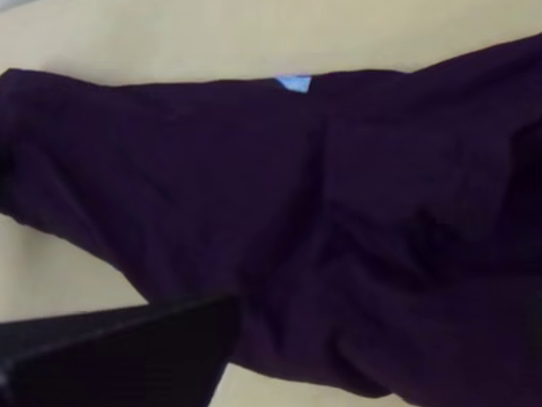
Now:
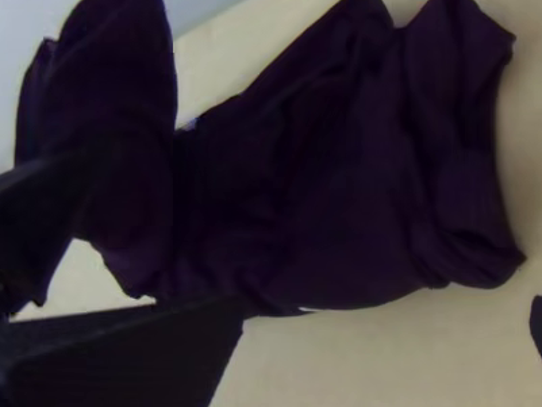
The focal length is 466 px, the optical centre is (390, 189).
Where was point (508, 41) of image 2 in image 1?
out of view
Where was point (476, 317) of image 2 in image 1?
out of view
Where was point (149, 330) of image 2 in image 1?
on the gripper
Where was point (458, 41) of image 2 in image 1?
out of view
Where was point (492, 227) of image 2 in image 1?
out of view
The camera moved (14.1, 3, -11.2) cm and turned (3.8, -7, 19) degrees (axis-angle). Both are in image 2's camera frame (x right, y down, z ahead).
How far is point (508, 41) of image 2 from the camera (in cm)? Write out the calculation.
Match in image 1: out of view, so can't triangulate
Depth ~ 27.2 cm
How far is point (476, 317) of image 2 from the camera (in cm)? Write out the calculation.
Match in image 1: out of view, so can't triangulate
Depth ~ 28.2 cm
